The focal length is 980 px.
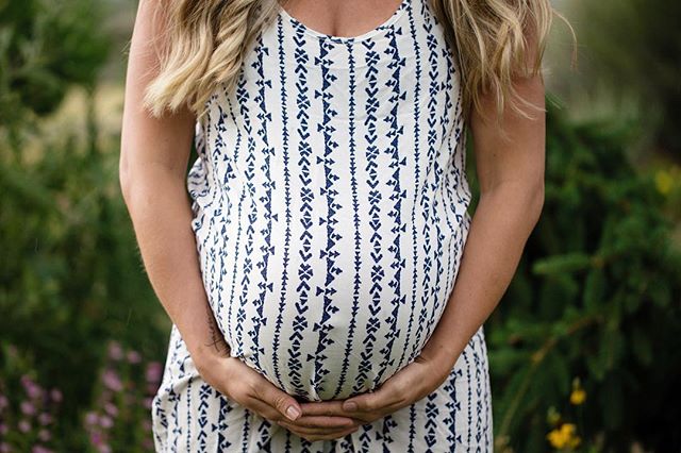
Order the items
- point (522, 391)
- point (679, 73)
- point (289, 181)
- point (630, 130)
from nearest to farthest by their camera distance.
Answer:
point (289, 181), point (522, 391), point (630, 130), point (679, 73)

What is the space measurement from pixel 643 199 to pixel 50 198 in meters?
1.91

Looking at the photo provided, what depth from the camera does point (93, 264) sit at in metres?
3.42

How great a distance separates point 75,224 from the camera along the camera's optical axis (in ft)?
11.0

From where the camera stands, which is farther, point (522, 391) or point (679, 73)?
point (679, 73)

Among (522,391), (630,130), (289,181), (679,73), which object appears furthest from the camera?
(679,73)

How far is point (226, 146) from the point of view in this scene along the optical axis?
156cm

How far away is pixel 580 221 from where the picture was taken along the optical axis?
297cm

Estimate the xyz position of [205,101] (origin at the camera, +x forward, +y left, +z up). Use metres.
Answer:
(1.56, 0.22, 0.20)

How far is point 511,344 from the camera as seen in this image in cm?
278

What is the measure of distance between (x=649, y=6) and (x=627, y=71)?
1.74ft

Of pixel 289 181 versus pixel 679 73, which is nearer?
pixel 289 181

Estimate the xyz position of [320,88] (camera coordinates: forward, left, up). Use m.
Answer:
(1.50, 0.03, 0.21)

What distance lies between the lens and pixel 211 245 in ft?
5.16

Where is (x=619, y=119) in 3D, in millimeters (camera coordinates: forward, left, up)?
(3256, -930, 356)

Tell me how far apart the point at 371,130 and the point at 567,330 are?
129 centimetres

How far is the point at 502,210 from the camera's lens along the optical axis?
164 centimetres

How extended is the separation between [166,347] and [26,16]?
4.29 ft

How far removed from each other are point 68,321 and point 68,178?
50cm

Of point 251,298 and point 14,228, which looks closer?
point 251,298

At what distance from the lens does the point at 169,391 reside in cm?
169

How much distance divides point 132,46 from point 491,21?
1.92ft

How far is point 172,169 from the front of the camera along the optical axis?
1.64 metres
